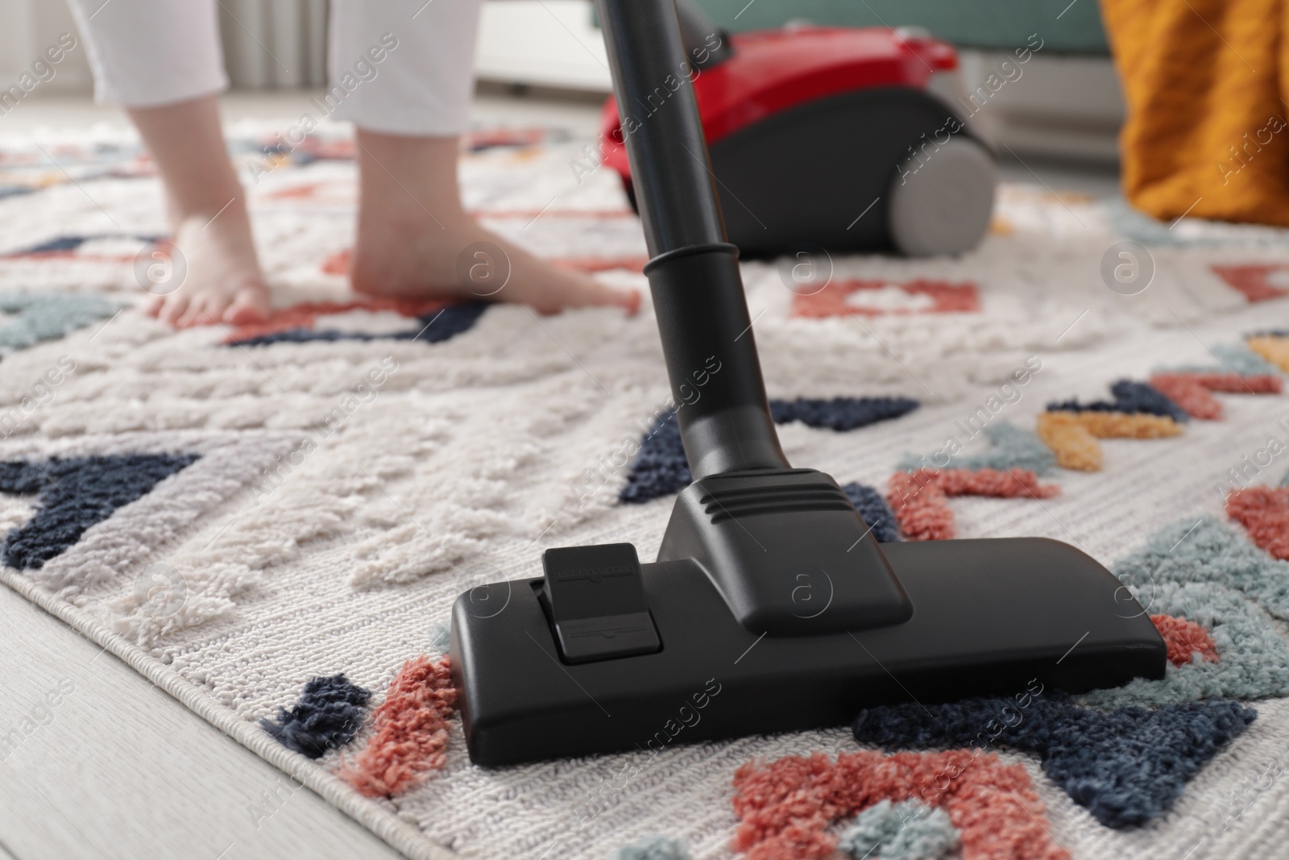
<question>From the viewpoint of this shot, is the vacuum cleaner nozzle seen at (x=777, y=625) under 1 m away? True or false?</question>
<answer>true</answer>
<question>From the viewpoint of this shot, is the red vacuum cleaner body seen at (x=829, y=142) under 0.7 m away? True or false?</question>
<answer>false</answer>
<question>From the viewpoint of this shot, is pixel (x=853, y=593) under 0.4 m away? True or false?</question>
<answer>false</answer>
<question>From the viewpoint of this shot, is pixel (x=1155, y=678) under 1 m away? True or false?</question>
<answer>true</answer>
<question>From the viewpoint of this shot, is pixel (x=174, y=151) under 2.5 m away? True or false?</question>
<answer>true</answer>
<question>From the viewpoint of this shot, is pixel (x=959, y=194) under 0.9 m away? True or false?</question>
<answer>false</answer>
